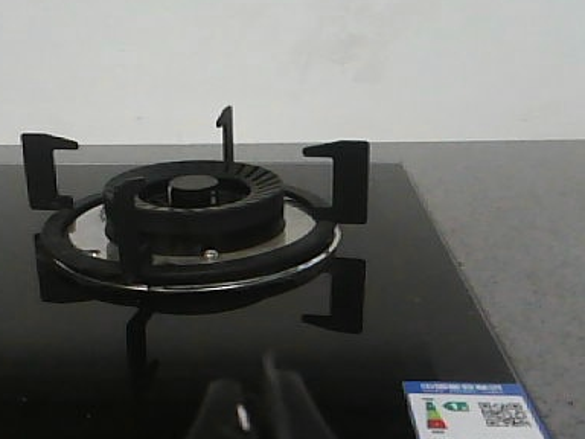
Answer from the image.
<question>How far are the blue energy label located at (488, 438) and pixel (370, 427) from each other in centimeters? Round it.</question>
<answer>4 centimeters</answer>
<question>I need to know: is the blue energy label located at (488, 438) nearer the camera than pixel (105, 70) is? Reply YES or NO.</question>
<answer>YES</answer>
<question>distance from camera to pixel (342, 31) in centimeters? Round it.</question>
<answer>68 centimeters</answer>
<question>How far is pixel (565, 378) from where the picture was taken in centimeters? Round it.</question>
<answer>32 centimeters</answer>
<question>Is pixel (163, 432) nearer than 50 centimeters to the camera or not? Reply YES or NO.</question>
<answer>YES</answer>
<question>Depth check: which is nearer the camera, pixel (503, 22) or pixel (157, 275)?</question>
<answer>Pixel (157, 275)</answer>
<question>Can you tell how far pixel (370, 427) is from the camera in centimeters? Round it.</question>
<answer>27 centimeters</answer>
